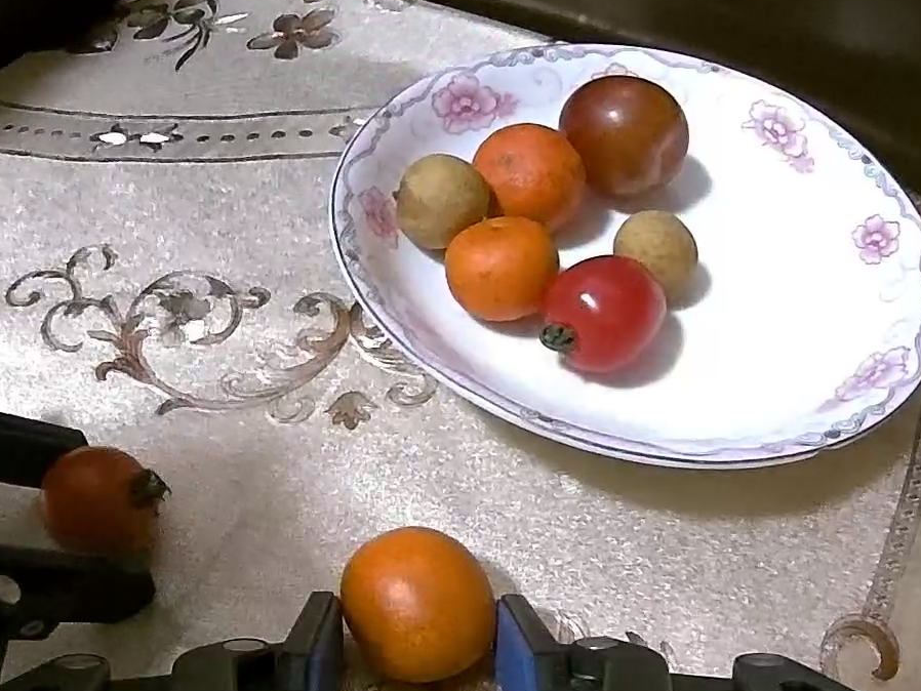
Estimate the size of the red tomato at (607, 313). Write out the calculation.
Real span ~ 2.9 cm
Edges: (583, 261), (632, 366)
Span in the image = sqrt((632 - 583)**2 + (366 - 261)**2) = 116 px
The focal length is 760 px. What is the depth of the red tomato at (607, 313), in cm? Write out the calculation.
Distance = focal length * real span / span in the image = 760 * 2.9 / 116 = 19.0 cm
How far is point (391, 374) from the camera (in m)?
0.210
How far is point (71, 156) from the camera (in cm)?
27.2
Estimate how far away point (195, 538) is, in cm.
18.2
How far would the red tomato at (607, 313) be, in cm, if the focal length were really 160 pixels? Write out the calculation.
Distance = focal length * real span / span in the image = 160 * 2.9 / 116 = 4.0 cm
